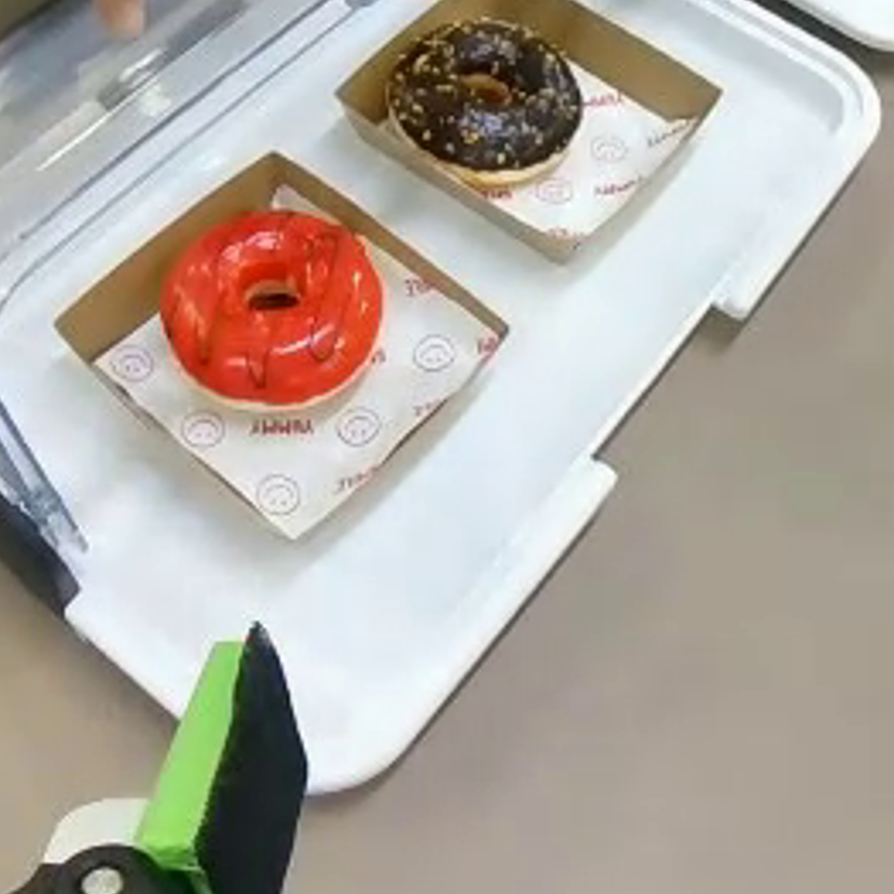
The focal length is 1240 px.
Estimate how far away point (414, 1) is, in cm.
64.9
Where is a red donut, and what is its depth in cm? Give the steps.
Location: (267, 312)
Edges: (166, 298), (380, 318)
Span in the image = sqrt((380 - 166)^2 + (318 - 298)^2) = 215 px
True span: about 8.9 cm
Distance from the camera = focal length * true span / span in the image = 1240 * 8.9 / 215 = 51.3 cm
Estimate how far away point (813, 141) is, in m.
0.615
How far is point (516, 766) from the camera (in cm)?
44.2
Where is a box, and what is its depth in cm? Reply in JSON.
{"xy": [626, 63], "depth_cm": 62.0}
